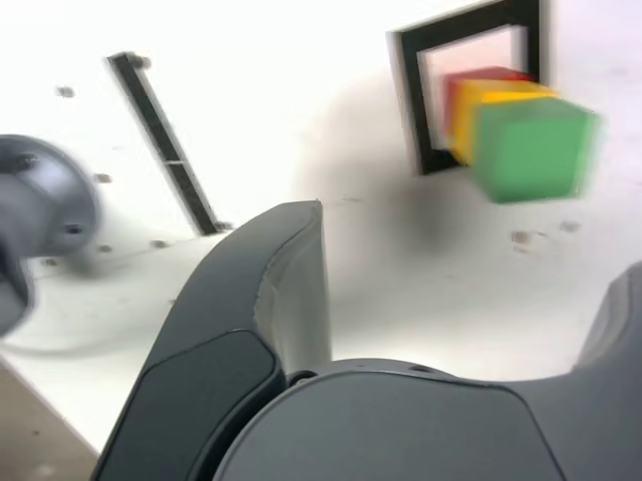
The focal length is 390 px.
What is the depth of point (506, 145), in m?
0.17
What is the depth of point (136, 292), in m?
0.37
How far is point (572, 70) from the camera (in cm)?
26.6
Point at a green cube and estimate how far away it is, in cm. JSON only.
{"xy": [532, 144], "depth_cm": 17.0}
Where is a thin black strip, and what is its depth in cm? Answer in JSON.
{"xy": [132, 79], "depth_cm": 27.4}
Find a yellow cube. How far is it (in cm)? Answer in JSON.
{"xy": [475, 92], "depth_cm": 21.0}
